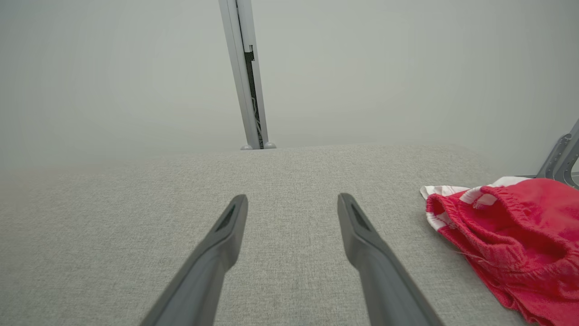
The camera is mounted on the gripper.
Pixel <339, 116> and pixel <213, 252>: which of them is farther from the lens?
pixel <339, 116>
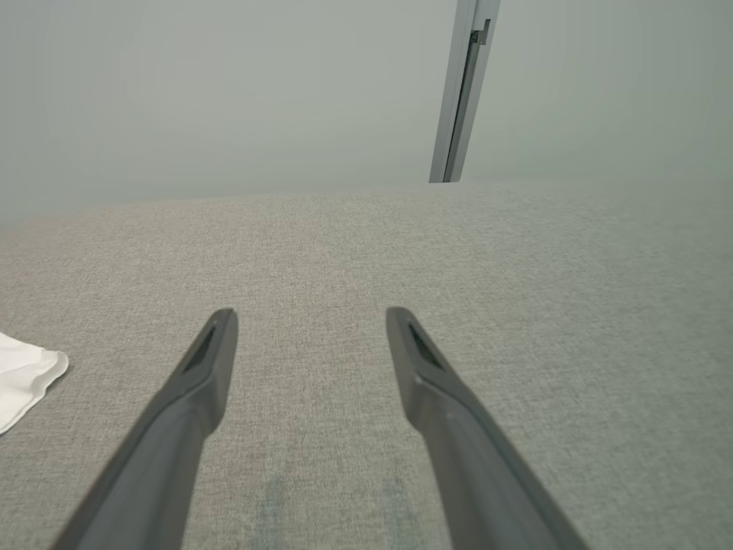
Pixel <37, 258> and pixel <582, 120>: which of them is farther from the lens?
pixel <582, 120>
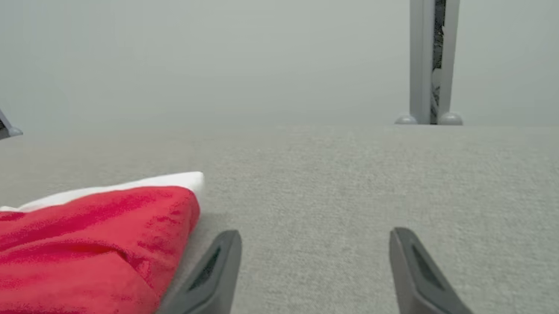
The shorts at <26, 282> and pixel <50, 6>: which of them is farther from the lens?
pixel <50, 6>
